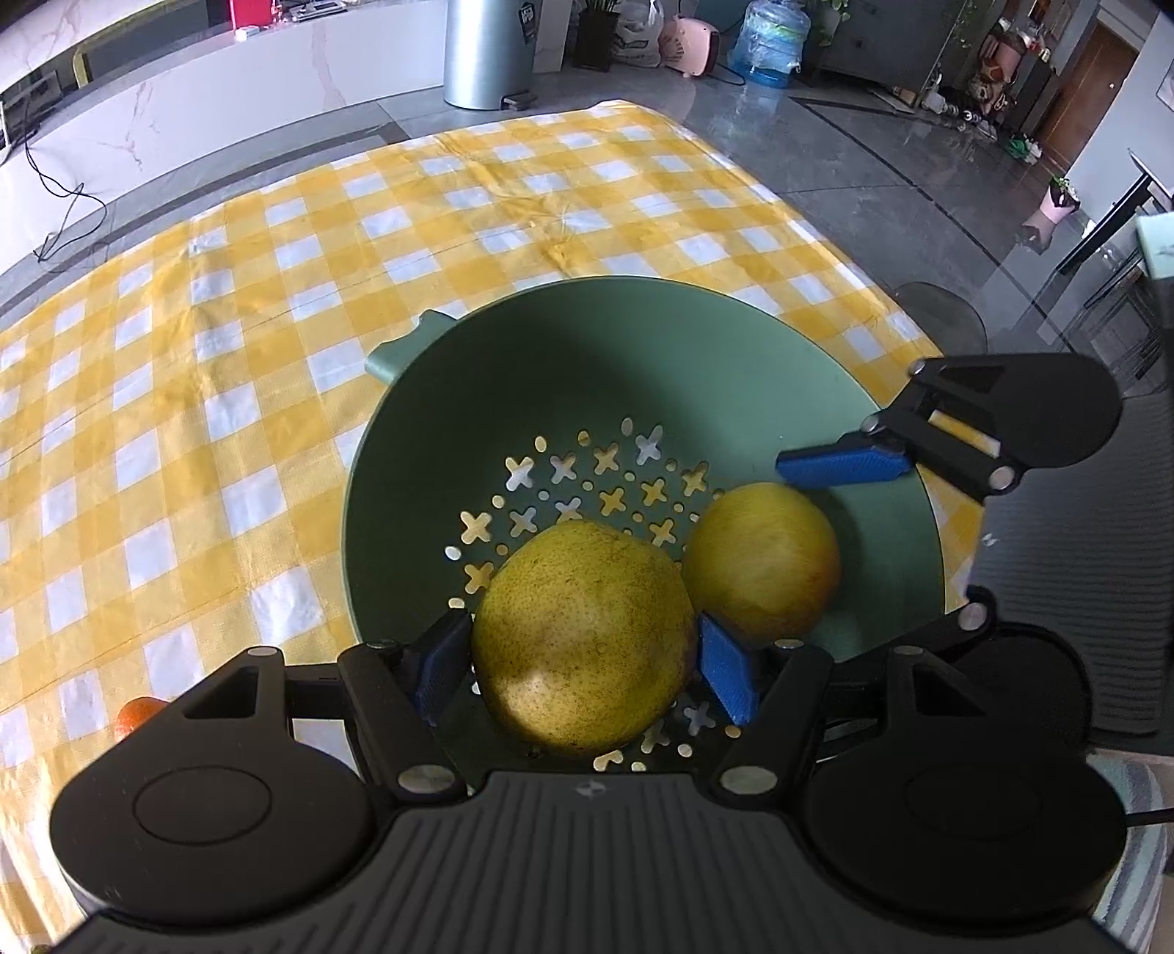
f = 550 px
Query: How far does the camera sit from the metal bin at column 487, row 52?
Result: The distance between the lens and the metal bin at column 487, row 52 is 105.3 cm.
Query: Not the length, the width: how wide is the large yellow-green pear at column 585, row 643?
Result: From the image, the width of the large yellow-green pear at column 585, row 643 is estimated at 5.8 cm.
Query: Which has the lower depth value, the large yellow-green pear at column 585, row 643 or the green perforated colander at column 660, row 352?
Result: Of the large yellow-green pear at column 585, row 643 and the green perforated colander at column 660, row 352, the camera is closer to the large yellow-green pear.
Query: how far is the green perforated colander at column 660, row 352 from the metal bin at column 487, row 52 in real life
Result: Measured point to point, the metal bin at column 487, row 52 and the green perforated colander at column 660, row 352 are 137.7 cm apart.
